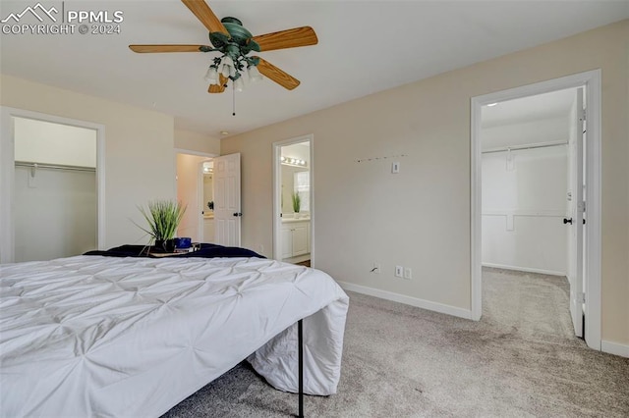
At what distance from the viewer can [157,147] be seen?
12.6 feet

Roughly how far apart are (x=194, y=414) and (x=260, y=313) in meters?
0.87

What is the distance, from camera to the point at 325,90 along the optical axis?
124 inches

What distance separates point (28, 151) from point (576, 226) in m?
6.19

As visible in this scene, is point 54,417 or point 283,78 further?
point 283,78

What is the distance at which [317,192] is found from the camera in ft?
12.4

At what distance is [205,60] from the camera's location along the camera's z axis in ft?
8.12

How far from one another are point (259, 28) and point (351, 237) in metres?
2.46

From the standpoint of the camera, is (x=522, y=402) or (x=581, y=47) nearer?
(x=522, y=402)

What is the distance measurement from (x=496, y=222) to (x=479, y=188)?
2.70m

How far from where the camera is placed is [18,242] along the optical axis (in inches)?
136

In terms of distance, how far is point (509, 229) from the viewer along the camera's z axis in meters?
4.53

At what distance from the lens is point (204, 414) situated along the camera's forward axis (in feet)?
4.67

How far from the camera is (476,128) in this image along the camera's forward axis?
256cm

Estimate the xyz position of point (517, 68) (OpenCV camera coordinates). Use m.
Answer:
(1.81, -1.26, 2.36)

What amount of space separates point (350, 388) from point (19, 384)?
60.6 inches

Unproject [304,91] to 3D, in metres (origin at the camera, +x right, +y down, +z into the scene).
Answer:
(-0.12, -1.40, 3.17)

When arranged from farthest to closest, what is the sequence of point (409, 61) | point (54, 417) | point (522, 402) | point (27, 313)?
1. point (409, 61)
2. point (522, 402)
3. point (27, 313)
4. point (54, 417)

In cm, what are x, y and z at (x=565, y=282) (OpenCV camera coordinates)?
(355, 103, 374)

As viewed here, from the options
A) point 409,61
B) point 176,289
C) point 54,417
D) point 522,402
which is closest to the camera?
point 54,417

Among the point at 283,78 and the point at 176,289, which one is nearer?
the point at 176,289

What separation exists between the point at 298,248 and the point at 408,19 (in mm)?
3964

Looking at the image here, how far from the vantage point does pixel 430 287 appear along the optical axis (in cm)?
283
